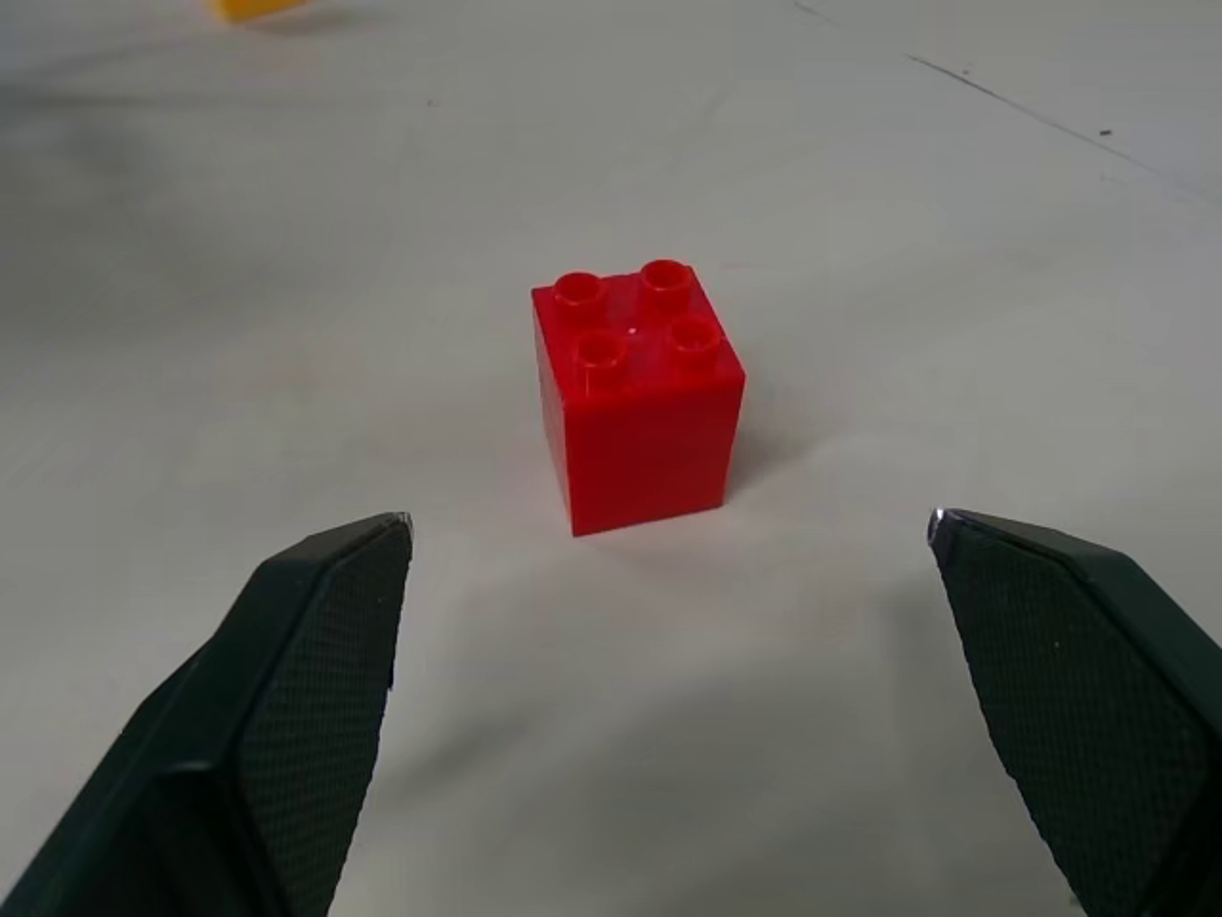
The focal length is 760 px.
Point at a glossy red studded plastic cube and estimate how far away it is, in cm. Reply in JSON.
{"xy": [638, 396], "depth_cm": 11.9}
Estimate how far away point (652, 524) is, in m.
0.146
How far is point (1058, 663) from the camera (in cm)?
7.4
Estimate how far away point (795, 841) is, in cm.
9.8
